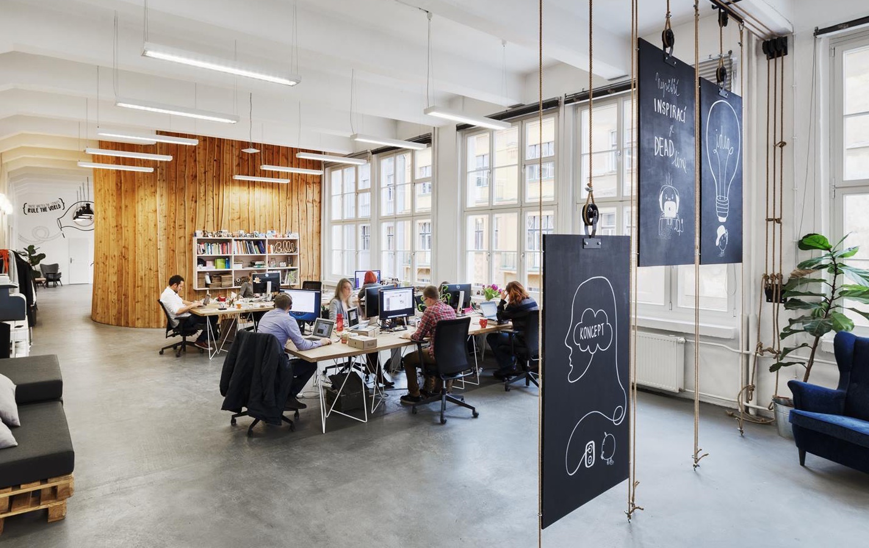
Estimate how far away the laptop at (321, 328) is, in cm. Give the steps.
Opposite edges: (312, 328), (334, 328)
True span ≈ 23.2 cm
Span in pixels = 334 - 312 = 22 px
Focal length ≈ 490 px
Distance from the camera = focal length * true span / span in pixels = 490 * 23.2 / 22 = 516.7 cm
